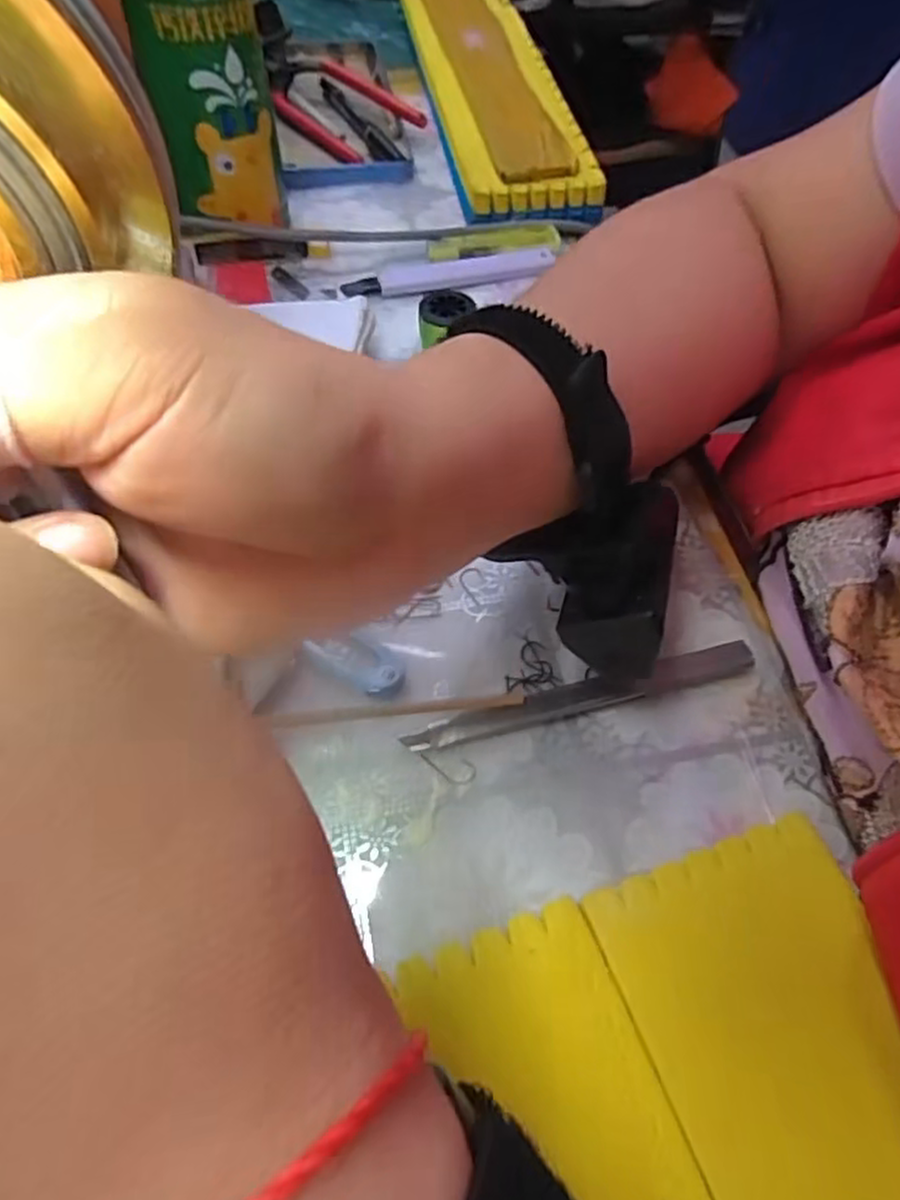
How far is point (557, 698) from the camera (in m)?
0.258
